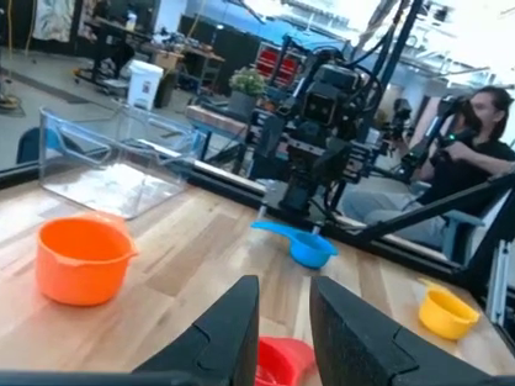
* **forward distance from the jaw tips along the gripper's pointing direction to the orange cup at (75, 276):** 205 mm
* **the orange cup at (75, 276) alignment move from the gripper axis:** 161 mm left and 101 mm down
